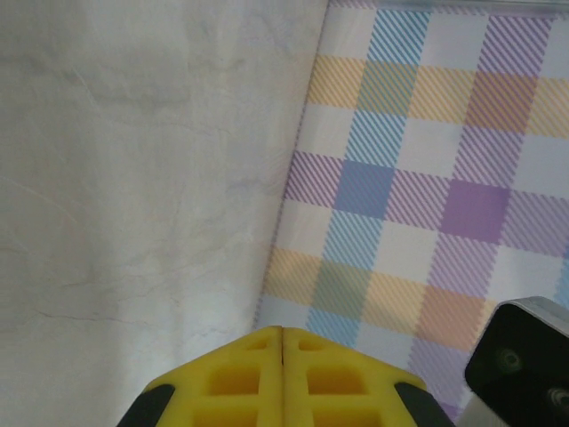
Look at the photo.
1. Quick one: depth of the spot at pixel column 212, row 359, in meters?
Close to 0.072 m.
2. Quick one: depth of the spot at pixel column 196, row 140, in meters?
Close to 0.288 m.
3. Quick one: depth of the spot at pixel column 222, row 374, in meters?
Close to 0.071 m.
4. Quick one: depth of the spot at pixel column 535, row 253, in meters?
Close to 0.524 m.
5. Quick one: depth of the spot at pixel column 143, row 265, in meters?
Close to 0.255 m.
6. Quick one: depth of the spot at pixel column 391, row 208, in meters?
Close to 0.583 m.
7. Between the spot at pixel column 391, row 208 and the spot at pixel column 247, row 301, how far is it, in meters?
Roughly 0.280 m in a straight line.
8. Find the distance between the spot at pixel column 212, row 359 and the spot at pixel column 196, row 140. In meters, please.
approx 0.240 m
